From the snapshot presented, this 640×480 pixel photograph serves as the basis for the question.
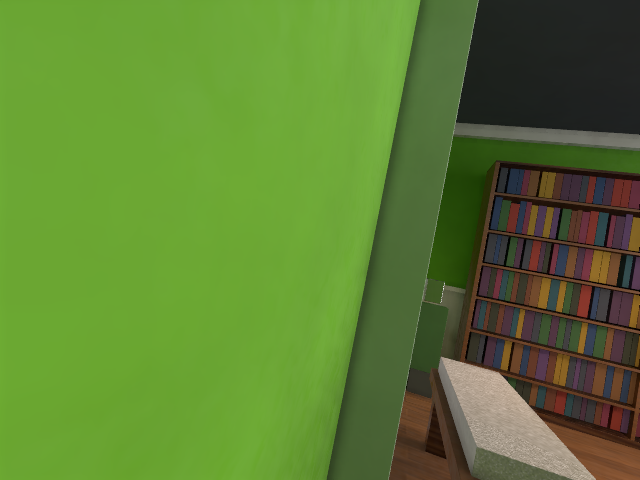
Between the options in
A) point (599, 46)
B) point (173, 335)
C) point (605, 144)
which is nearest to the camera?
point (173, 335)

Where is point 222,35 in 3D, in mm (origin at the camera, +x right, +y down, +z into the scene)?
(-50, -105, 155)

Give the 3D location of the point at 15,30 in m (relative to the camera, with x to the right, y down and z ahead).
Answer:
(-0.082, -0.056, 0.081)

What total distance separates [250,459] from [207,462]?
0.314 ft

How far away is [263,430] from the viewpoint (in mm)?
316

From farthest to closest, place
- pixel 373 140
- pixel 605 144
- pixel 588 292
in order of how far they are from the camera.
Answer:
1. pixel 605 144
2. pixel 588 292
3. pixel 373 140

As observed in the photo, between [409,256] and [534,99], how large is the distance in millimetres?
3070

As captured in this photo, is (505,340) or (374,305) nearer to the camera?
(374,305)

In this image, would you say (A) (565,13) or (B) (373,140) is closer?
(B) (373,140)

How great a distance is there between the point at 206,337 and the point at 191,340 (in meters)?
0.01

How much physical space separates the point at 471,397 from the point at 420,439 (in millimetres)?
917

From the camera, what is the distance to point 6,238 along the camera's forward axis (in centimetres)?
8.7

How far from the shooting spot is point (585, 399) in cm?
281.7

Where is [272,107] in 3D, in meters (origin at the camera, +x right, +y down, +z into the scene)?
(-0.034, -0.094, 0.215)

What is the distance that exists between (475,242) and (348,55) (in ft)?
11.56

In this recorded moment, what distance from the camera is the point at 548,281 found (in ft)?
9.79

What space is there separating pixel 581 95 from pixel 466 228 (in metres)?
1.57

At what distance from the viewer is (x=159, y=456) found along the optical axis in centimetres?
16.7

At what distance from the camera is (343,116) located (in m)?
0.39

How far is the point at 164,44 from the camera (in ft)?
0.41

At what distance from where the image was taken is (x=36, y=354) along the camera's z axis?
0.10 meters

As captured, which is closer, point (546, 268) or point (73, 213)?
point (73, 213)

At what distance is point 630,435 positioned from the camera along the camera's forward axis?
8.788 ft
